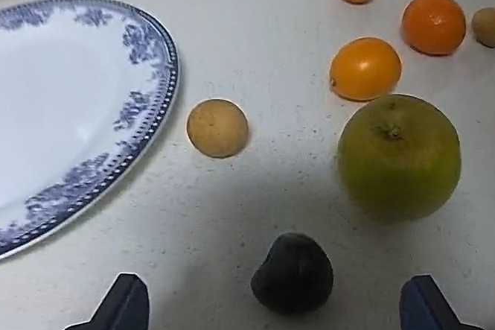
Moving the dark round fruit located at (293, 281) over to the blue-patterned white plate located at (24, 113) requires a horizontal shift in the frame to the left.
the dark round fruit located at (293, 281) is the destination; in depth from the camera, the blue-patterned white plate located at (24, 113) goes closer
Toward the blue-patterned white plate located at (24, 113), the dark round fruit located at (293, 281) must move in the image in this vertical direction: up.
